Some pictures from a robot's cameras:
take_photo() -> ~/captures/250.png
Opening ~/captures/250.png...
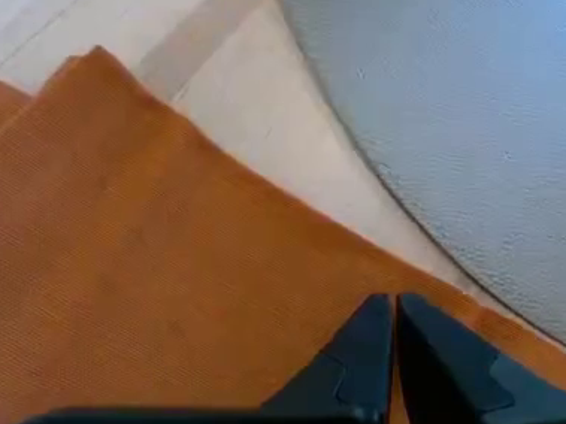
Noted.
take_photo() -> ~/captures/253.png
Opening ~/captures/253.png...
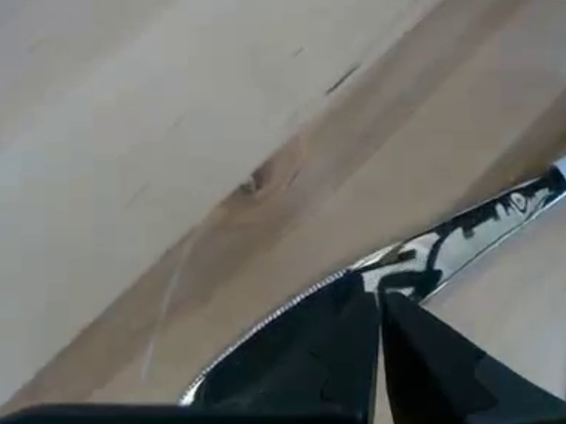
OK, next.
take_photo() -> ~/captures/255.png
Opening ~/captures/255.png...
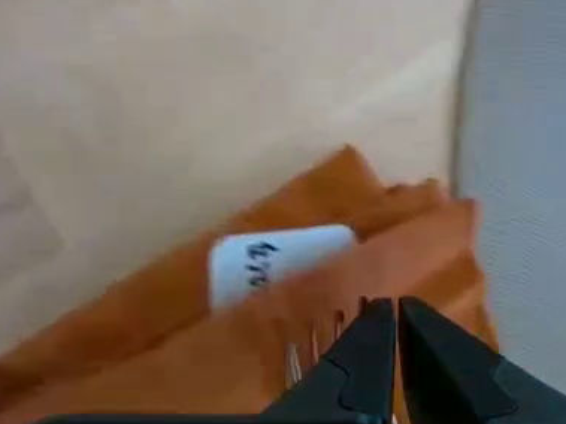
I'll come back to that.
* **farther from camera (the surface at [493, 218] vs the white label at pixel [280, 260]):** surface at [493, 218]
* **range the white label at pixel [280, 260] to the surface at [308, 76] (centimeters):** 5.0
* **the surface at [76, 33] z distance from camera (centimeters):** 11.3
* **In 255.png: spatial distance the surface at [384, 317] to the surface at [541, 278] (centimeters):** 8.5
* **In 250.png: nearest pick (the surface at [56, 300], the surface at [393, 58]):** surface at [56, 300]
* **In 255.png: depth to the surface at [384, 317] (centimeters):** 8.8
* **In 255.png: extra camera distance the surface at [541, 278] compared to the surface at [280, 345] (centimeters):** 4.6
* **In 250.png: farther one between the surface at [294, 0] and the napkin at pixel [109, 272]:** surface at [294, 0]
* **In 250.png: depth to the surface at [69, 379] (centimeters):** 10.4
